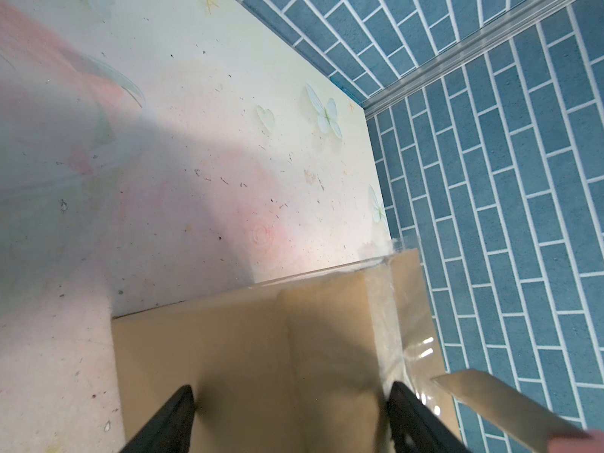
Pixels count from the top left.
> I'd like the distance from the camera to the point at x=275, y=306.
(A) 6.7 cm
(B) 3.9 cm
A
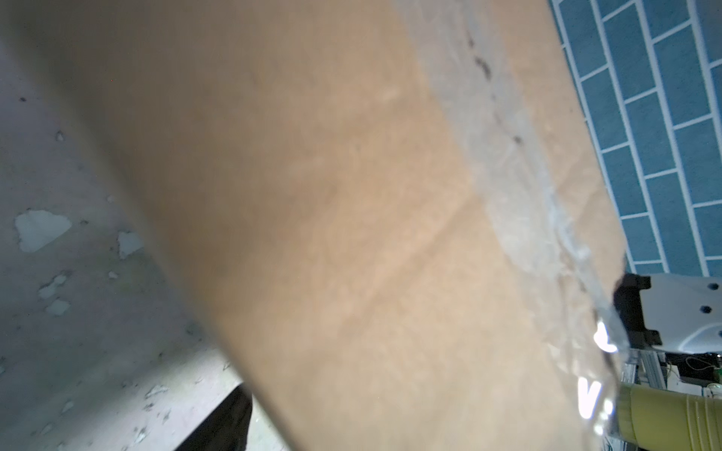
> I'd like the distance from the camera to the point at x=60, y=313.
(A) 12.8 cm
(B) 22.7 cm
A
